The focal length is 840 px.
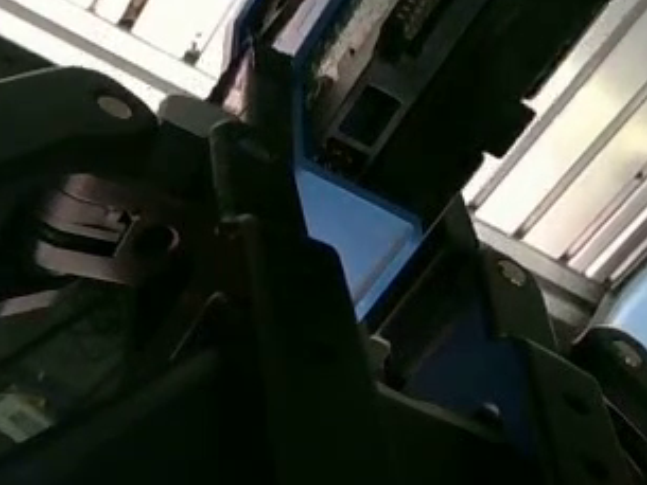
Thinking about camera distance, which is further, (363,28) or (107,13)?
(107,13)

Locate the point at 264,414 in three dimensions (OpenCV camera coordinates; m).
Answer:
(-0.005, 0.015, 0.076)

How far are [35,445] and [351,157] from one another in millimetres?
78

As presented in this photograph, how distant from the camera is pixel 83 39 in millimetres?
454

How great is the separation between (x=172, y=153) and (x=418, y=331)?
4.8cm

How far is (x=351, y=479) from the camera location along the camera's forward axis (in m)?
0.07

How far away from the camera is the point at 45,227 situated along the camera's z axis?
0.346ft

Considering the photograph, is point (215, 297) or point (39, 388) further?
point (39, 388)

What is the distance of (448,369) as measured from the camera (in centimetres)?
12.1

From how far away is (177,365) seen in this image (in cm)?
8.6

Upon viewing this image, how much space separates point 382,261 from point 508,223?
423mm

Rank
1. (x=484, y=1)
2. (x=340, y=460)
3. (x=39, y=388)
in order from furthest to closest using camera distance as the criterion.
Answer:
(x=39, y=388), (x=484, y=1), (x=340, y=460)

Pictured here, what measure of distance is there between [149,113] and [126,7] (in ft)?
1.17

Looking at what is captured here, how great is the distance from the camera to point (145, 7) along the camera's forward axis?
444mm

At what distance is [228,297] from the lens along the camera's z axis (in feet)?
0.30

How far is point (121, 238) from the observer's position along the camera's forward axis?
110mm

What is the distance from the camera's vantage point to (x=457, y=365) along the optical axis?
0.12 m

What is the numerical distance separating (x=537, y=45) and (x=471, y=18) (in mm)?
11

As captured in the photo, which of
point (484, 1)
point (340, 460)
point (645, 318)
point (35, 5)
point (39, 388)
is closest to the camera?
point (340, 460)

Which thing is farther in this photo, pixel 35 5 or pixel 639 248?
pixel 639 248

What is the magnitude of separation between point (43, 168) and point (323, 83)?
61 millimetres

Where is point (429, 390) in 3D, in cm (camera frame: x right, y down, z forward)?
(1.5, 2.1, 12.4)

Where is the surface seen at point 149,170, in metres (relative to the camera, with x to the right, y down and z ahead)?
(-0.023, -0.010, 0.111)
